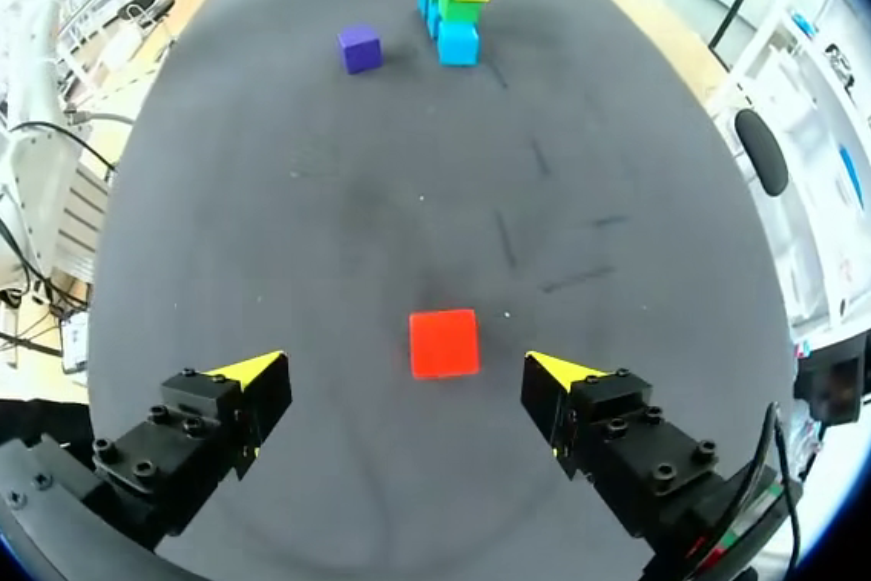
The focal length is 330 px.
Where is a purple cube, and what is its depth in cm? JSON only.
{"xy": [358, 40], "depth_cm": 22.2}
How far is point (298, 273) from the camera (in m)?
0.184
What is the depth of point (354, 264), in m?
0.186
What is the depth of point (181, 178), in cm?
21.1
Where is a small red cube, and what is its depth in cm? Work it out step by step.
Location: (443, 339)
Edges: (411, 346), (477, 342)
Size in the image = √((477 − 411)² + (346 − 342)²) = 66 px
Real size ≈ 3.0 cm
Distance from the camera = focal length × real size ÷ size in the image = 330 × 3.0 ÷ 66 = 15.0 cm
